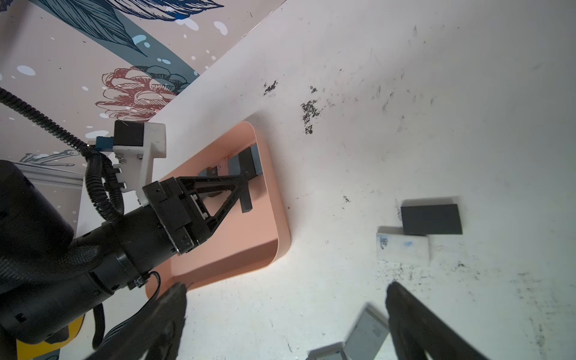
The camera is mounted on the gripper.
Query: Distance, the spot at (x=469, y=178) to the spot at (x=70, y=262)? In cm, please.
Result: 33.7 centimeters
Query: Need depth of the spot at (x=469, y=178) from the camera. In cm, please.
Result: 18.5 centimeters
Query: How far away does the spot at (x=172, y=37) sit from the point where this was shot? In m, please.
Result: 0.400 meters
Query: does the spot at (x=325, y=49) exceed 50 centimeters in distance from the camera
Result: No
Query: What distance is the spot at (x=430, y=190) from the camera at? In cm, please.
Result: 19.8 centimeters
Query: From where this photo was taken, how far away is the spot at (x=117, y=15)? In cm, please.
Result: 35.5 centimeters
